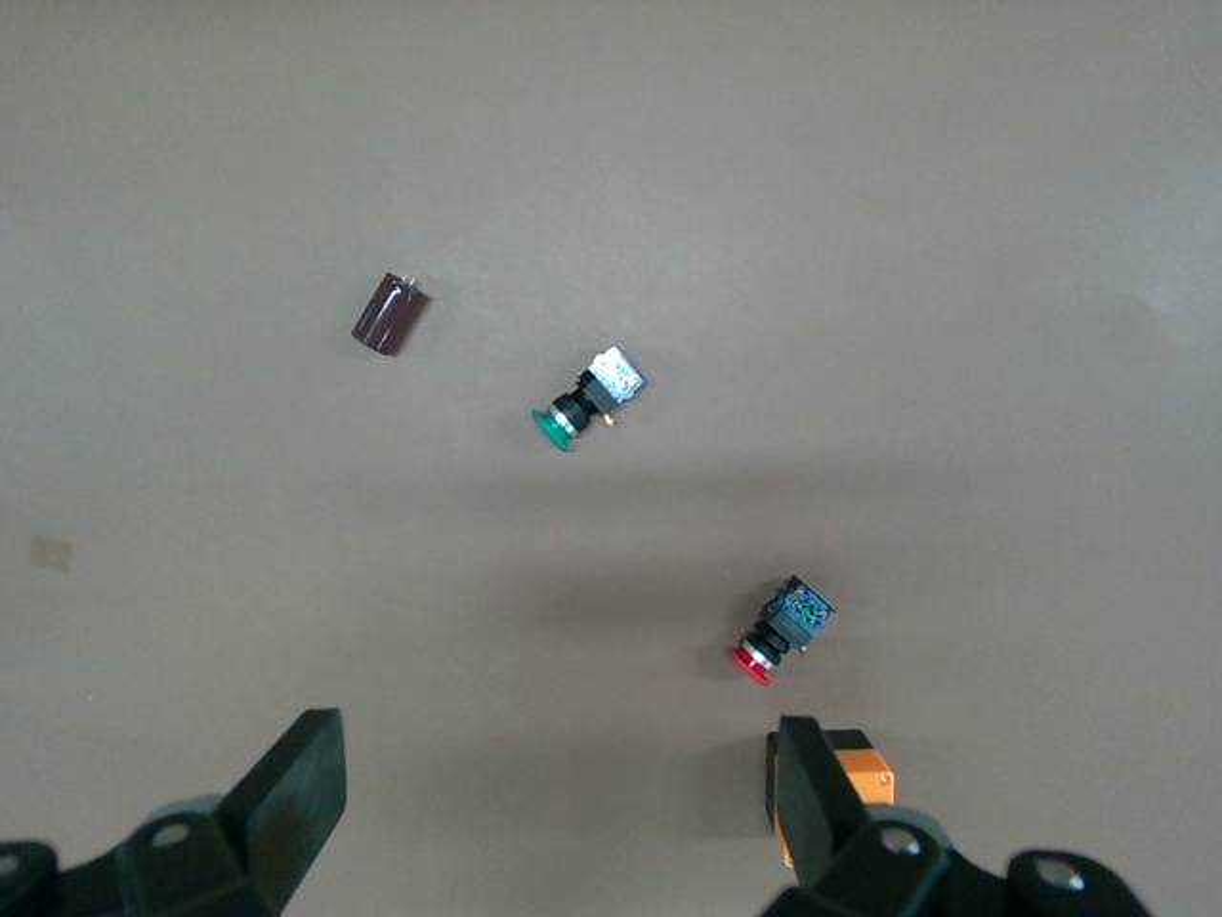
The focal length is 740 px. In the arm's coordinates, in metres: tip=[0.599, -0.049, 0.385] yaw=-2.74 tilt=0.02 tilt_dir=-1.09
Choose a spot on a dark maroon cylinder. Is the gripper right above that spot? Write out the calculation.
Dark maroon cylinder: at (396, 304)
Where the gripper would land: (597, 492)
Gap right in the picture ≈ -0.136 m
Gap up in the picture ≈ 0.135 m
Picture right, in the arm's axes = (cos(yaw), sin(yaw)) = (cos(-2.74), sin(-2.74)) = (-0.920, -0.391)
Picture up, in the arm's axes = (-sin(yaw), cos(yaw)) = (0.391, -0.920)
Move = gap right × picture right + gap up × picture up = -0.136 × (-0.920, -0.391) + 0.135 × (0.391, -0.920) = (0.178, -0.071) m
New position = tip + move = (0.599, -0.049) + (0.178, -0.071) = (0.777, -0.120) m
Length of the move = √(0.178² + (-0.071)²) = 0.192 m
Lined up (within 0.02 m)? 0.192 ≥ 0.02, so no
